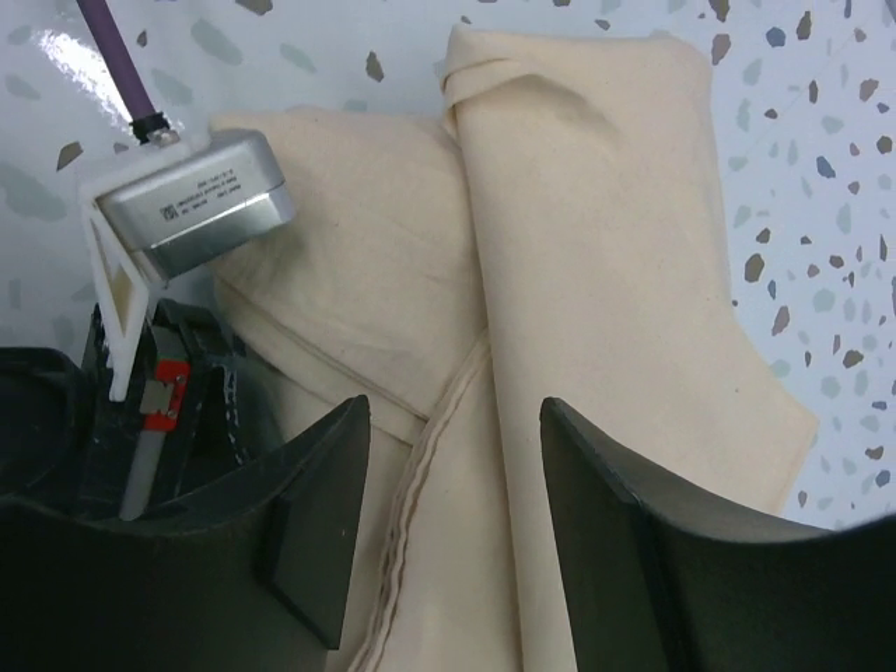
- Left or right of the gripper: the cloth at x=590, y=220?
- right
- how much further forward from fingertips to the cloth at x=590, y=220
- 0.099 meters
